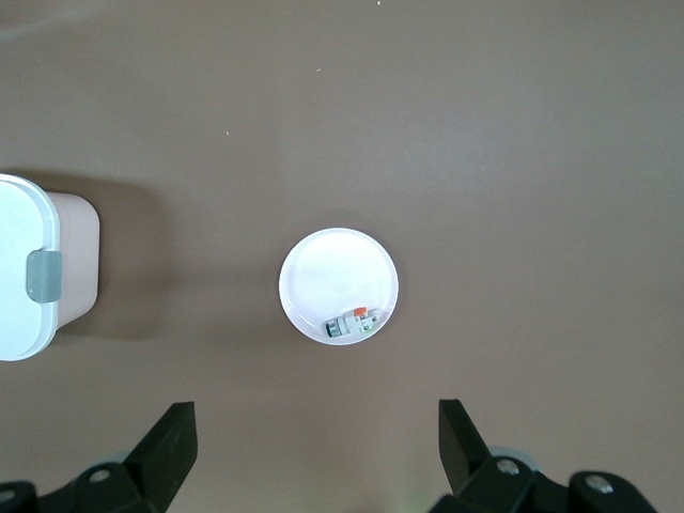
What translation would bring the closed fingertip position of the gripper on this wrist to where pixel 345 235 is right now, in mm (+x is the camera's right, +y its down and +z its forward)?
(13, -95, 478)

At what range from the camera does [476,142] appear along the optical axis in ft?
2.051

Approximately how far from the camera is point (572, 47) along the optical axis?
23.77 inches

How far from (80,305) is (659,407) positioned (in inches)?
36.60

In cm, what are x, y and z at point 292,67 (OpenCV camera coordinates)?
(-7.8, -28.6, 61.9)

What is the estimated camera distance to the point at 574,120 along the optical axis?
2.023 feet

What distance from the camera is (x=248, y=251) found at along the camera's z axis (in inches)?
25.88

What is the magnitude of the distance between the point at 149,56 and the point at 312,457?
695mm

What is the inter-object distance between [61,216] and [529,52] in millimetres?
694

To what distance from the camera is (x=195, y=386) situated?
0.688 metres

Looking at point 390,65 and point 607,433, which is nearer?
point 390,65

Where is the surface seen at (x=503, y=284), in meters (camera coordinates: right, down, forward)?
(0.252, 0.042, 0.652)

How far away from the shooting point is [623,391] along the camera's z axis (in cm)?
66.9

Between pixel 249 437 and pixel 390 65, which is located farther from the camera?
pixel 249 437

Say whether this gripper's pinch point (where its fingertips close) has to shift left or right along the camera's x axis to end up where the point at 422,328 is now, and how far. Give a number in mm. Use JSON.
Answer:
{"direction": "right", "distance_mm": 137}

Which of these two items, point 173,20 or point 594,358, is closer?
point 173,20

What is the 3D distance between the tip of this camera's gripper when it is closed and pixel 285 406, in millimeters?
564

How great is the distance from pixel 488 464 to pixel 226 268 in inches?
23.62

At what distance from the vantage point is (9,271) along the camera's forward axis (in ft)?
1.665

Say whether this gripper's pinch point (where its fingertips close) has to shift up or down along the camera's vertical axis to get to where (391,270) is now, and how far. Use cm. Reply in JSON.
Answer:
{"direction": "up", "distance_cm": 4.0}

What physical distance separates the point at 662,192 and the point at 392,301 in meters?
0.444

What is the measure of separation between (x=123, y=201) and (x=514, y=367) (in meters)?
0.682

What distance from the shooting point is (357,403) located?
0.684 metres

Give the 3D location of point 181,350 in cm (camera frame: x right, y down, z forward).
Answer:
(-27.0, 15.2, 68.1)

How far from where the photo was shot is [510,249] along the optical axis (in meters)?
0.645
